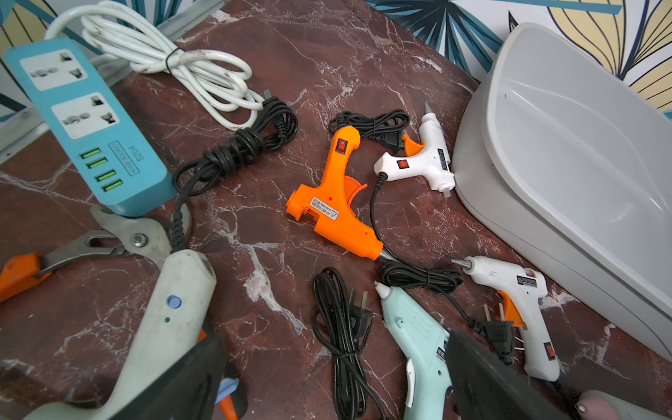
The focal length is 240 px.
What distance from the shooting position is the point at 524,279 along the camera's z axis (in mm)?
271

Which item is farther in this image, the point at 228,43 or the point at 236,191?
the point at 228,43

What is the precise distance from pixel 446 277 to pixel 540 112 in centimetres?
37.8

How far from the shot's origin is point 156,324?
0.147 m

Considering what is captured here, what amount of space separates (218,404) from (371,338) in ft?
0.433

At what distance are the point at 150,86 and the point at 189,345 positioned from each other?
24.2 centimetres

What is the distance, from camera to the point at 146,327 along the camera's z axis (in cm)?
14.7

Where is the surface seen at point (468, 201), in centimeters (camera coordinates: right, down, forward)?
(16.2, -0.8, 28.6)

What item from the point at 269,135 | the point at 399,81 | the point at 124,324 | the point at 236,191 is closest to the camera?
the point at 124,324

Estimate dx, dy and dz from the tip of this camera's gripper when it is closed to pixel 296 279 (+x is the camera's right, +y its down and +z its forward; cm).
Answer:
(-3.6, 1.2, 12.6)

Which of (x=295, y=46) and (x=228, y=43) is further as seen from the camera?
(x=295, y=46)

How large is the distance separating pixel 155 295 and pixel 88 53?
245 millimetres

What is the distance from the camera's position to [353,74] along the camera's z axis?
337 millimetres

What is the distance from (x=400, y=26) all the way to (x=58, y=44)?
0.442 meters

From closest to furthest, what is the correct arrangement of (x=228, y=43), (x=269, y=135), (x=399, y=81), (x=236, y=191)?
(x=236, y=191) < (x=269, y=135) < (x=228, y=43) < (x=399, y=81)

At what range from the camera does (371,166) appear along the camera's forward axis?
0.955 feet

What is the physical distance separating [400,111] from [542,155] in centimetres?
27.4

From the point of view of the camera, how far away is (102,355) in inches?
6.52

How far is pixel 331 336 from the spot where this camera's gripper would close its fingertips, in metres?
0.119

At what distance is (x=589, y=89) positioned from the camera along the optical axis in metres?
0.376

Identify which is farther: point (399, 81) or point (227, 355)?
point (399, 81)

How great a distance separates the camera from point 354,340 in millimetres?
201

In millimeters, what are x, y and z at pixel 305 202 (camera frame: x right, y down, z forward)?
(-29, -6, 226)

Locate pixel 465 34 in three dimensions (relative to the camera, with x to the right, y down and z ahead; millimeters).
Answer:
(227, -283, 409)

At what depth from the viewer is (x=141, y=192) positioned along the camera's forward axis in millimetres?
183

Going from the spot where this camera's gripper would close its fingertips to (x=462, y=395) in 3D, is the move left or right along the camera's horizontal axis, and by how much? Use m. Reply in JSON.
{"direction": "right", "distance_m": 0.047}

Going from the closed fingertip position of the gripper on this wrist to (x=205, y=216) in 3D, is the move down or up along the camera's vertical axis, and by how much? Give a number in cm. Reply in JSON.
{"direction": "up", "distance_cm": 4.4}
